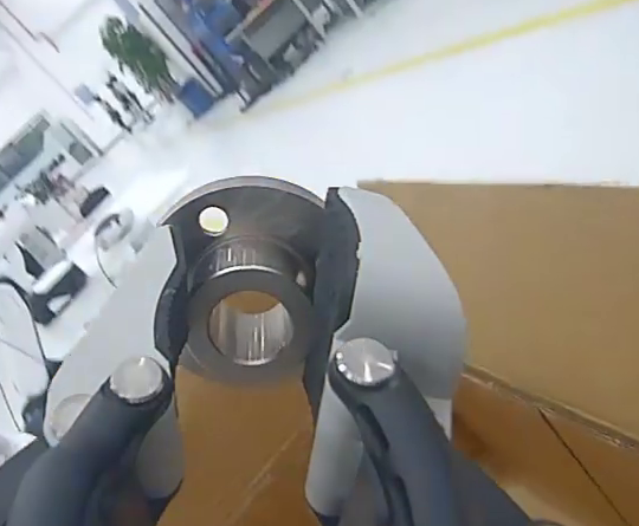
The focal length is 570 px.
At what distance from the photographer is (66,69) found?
6.811 m

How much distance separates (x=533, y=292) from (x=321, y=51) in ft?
17.043

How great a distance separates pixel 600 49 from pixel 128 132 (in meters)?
5.886

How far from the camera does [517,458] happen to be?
42.7 cm

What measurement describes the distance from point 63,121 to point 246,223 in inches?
296.75

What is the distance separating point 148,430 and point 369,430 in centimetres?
3.3

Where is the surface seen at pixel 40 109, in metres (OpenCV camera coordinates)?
(-3.644, -1.981, 6.924)

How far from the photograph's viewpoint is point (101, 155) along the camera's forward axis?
675.8 centimetres

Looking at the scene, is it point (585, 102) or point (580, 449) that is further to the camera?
point (585, 102)

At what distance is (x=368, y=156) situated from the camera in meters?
2.762

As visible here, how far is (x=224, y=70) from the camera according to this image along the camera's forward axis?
5.980 m

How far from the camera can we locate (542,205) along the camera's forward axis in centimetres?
27.0

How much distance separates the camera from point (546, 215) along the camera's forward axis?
0.270 m

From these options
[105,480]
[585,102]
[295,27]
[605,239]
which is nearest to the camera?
[105,480]

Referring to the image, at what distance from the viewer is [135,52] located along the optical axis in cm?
638.7

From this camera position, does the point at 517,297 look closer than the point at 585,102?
Yes

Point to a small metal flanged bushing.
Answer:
(244,320)

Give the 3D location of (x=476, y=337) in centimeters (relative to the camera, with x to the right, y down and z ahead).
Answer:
(8.9, 4.4, 34.7)
